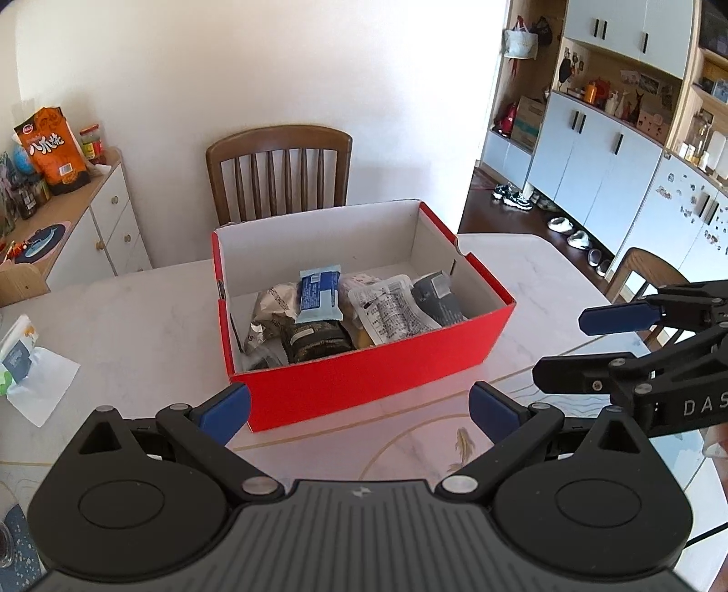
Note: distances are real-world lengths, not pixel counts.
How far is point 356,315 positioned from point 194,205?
91.0cm

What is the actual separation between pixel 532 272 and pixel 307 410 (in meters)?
0.45

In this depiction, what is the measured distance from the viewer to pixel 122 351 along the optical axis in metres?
0.35

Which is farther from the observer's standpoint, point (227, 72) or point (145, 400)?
point (227, 72)

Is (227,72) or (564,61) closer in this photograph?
(227,72)

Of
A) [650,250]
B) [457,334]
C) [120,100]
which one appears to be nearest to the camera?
[457,334]

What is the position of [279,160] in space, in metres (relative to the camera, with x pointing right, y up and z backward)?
(-0.257, 0.441, -0.987)

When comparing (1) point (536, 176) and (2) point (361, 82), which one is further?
(1) point (536, 176)

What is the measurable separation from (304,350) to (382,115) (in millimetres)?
969

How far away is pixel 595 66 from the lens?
1.62 m

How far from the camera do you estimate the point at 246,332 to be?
0.40 meters

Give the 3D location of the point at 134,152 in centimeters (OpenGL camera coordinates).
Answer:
(-70.3, 46.0, -81.0)

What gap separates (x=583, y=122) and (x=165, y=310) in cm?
247.3

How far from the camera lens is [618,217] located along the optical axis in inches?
64.87

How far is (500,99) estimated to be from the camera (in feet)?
7.78

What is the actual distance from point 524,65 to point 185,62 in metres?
2.71

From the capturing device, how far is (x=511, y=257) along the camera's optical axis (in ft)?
1.85

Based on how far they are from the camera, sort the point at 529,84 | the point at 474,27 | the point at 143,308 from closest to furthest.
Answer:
the point at 143,308 → the point at 474,27 → the point at 529,84

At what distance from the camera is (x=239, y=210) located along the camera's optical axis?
1038 mm

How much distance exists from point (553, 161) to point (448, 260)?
2.30m

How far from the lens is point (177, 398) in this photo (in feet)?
1.06

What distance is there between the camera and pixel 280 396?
271 mm

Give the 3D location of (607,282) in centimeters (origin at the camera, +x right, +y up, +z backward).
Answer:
(163.6, 12.5, -182.1)
